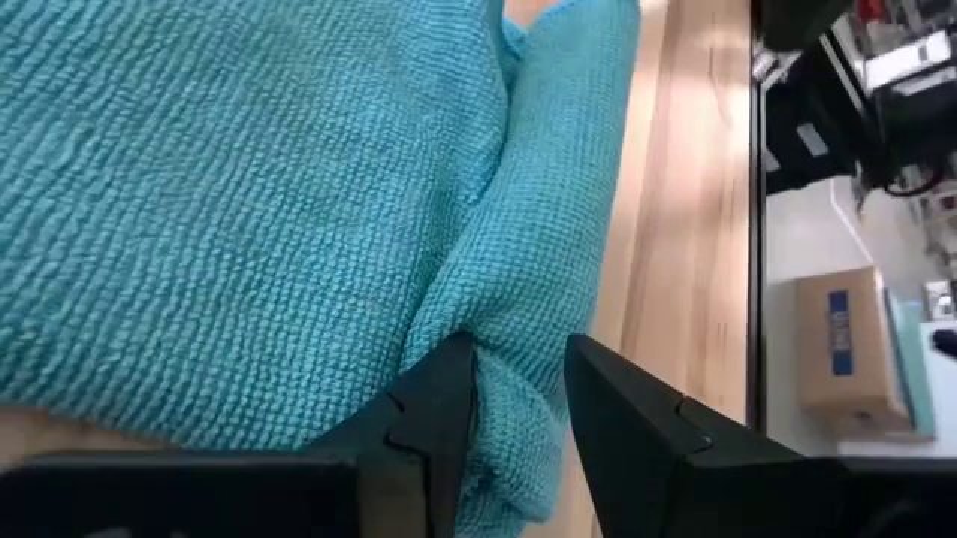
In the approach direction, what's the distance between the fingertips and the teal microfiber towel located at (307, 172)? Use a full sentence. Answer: The approach depth from the fingertips to the teal microfiber towel located at (307, 172) is about 11 mm.
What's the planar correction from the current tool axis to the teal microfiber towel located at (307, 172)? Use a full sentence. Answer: Along its own axes, the gripper should go toward the teal microfiber towel located at (307, 172) by 49 mm left and 40 mm up.
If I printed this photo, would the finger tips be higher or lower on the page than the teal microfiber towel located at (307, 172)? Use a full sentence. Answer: The finger tips are lower in the photo.
